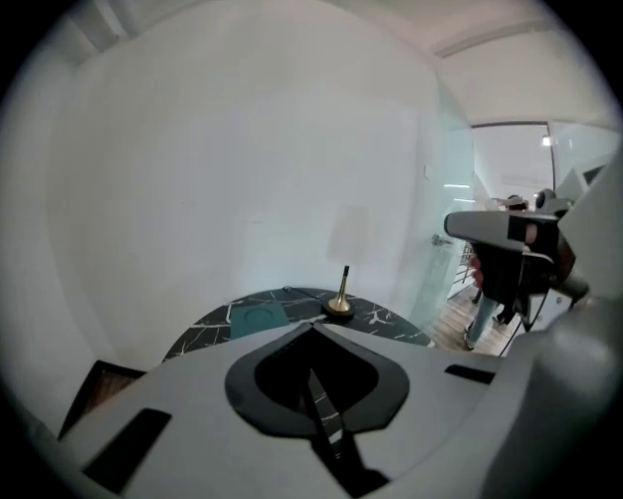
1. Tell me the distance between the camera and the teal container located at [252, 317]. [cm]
The teal container located at [252, 317] lies at roughly 35.1cm from the camera.
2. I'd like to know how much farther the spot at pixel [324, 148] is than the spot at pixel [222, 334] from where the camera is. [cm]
The extra depth of the spot at pixel [324, 148] over the spot at pixel [222, 334] is 18.9cm.
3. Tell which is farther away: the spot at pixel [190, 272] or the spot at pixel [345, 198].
Measured from the camera, the farther of the spot at pixel [190, 272] and the spot at pixel [345, 198] is the spot at pixel [345, 198].
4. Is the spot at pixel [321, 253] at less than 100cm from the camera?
Yes.
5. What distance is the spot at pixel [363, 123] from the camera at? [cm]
From the viewpoint of this photo, the spot at pixel [363, 123] is 54.6cm away.
